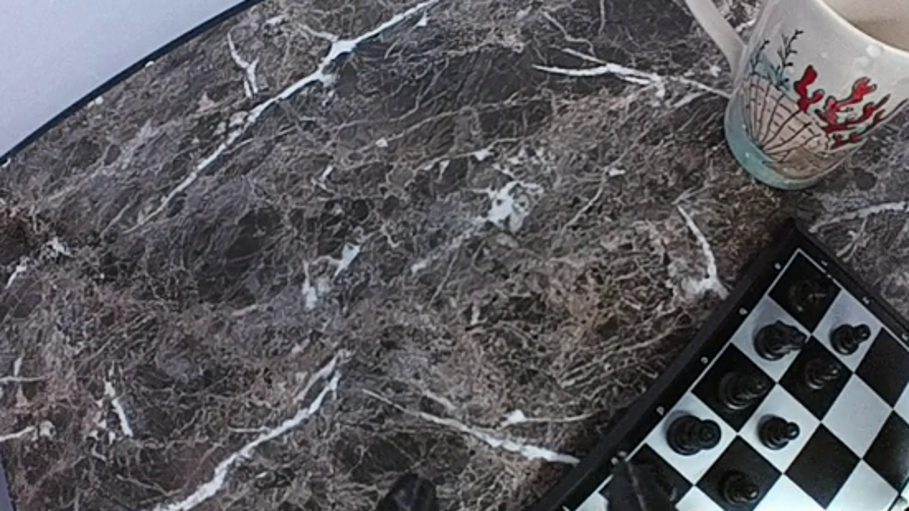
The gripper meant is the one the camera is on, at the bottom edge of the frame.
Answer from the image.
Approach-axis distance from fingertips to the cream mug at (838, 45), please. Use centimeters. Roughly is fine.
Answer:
13 centimeters.
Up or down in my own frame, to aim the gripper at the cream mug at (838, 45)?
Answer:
Up.
